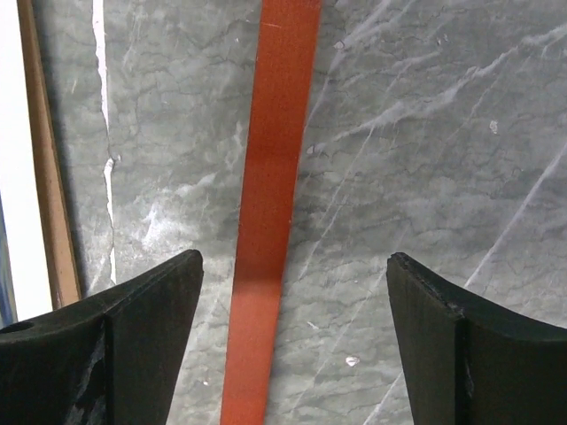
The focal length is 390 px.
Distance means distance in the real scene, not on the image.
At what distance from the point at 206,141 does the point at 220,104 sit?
1.6cm

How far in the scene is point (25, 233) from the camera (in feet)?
0.56

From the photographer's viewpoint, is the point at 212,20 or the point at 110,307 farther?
the point at 212,20

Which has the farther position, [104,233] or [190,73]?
[104,233]

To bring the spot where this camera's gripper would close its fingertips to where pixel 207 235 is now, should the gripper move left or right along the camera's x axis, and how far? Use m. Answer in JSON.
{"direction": "left", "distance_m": 0.038}

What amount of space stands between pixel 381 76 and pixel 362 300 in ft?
0.34

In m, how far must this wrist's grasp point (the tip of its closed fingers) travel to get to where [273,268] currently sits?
0.03

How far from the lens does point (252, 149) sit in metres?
0.16

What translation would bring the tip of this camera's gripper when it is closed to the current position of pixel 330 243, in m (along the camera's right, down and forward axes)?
(0.017, -0.004, 0.026)

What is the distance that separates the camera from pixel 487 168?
0.16 meters

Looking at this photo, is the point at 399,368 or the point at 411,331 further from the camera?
the point at 399,368

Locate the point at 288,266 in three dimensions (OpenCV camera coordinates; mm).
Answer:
(2, 25, 179)

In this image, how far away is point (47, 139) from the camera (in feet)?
0.53

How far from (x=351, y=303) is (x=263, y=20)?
5.10 inches

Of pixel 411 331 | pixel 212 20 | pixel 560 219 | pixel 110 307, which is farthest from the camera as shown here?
pixel 560 219

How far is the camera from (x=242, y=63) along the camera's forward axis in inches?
5.98

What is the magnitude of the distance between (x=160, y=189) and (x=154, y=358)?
0.08 m

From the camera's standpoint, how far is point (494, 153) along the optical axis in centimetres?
16.2

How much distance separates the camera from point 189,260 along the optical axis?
0.14 m

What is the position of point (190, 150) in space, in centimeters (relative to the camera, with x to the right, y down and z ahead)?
(-3.9, -2.6, 16.3)

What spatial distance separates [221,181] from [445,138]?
0.10 m

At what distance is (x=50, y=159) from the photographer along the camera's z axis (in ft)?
0.53

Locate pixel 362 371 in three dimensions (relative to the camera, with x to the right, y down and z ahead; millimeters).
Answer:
(41, 83, 197)

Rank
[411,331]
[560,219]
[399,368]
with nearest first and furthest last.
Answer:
[411,331]
[560,219]
[399,368]

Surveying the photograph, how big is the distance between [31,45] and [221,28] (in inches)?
2.77

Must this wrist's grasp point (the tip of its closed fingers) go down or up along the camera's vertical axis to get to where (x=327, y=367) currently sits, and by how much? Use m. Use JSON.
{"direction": "down", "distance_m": 0.062}

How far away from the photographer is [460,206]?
16.9cm
